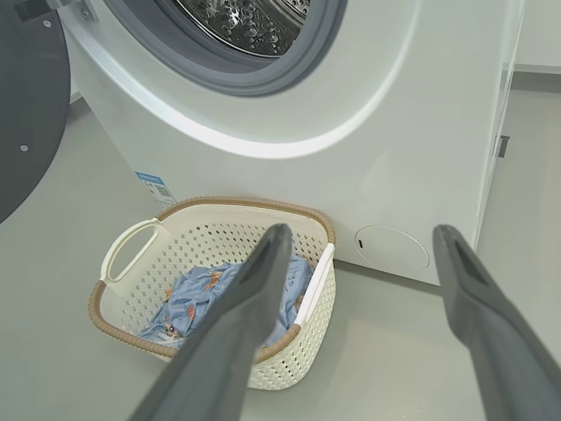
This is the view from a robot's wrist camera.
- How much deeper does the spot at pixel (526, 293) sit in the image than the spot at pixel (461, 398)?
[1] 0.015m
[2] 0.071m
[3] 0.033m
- [2]
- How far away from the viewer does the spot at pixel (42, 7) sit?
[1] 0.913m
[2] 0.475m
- [2]
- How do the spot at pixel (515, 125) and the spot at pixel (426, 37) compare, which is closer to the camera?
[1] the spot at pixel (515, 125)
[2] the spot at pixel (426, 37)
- [2]
